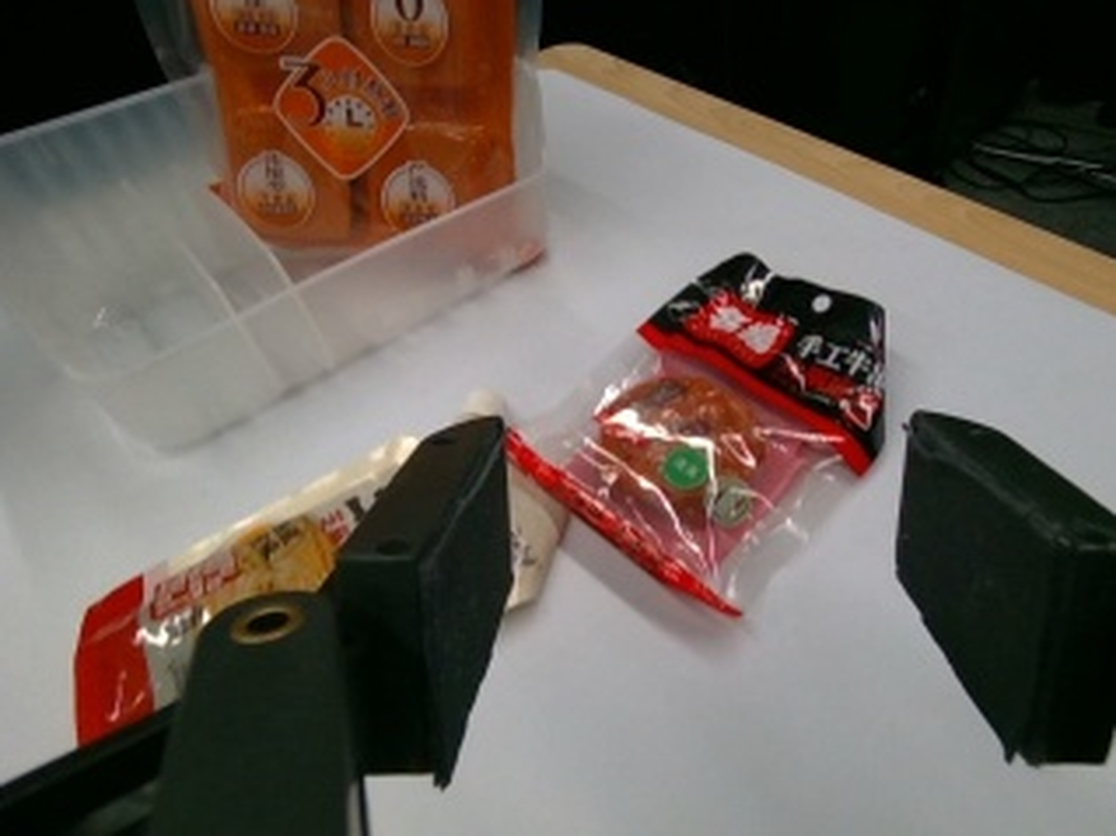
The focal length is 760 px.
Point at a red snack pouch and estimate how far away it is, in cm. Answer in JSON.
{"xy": [701, 449], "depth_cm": 27.5}
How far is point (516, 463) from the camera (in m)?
0.29
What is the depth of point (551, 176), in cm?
46.3
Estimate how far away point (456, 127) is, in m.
0.36
